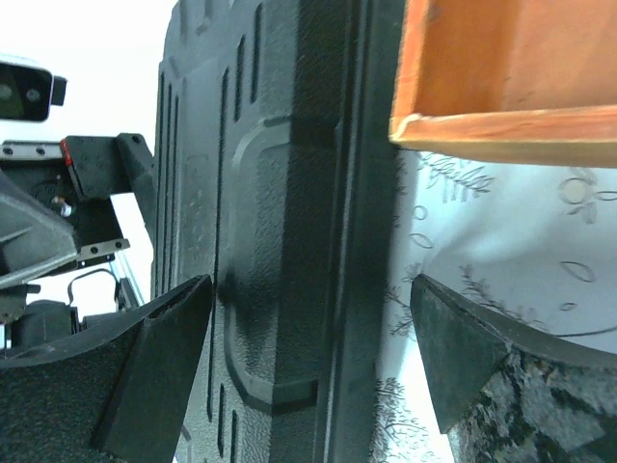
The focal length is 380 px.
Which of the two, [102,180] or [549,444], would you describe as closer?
[549,444]

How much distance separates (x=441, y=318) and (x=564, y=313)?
0.119 ft

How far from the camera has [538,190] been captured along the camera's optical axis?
11.6cm

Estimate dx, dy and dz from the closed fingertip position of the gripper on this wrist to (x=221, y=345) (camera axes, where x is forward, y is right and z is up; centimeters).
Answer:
(0.8, -3.7, -2.7)

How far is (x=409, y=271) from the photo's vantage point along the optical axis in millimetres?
157

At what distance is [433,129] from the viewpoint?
0.092 m

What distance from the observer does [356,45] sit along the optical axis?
0.131 meters

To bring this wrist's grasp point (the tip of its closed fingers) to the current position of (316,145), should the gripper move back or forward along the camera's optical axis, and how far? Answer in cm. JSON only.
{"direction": "back", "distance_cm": 2.3}

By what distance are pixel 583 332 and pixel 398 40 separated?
0.380 feet

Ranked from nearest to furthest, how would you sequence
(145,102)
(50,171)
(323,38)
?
(323,38) → (50,171) → (145,102)

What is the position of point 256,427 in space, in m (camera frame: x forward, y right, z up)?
(0.136, -0.020, -0.070)

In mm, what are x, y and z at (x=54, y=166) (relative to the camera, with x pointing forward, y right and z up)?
(283, -195, 53)

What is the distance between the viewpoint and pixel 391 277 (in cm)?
16.4

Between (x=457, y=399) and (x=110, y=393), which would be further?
(x=457, y=399)

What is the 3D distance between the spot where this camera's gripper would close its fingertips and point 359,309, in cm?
2.2

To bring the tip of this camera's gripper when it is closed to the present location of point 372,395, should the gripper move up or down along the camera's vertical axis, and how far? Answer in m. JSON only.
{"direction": "down", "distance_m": 0.053}

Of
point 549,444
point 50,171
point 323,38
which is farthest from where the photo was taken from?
point 50,171

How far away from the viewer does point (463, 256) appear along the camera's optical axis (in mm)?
137

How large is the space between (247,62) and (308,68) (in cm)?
3.0

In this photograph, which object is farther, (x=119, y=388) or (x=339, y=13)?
(x=339, y=13)

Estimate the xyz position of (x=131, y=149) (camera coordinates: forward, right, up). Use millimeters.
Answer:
(307, -147, 71)

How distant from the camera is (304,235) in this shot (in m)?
0.128

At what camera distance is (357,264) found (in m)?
0.144

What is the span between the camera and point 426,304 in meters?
0.128

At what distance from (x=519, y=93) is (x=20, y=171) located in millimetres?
310

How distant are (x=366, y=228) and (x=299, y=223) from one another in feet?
0.103

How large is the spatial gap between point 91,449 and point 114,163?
0.929 ft
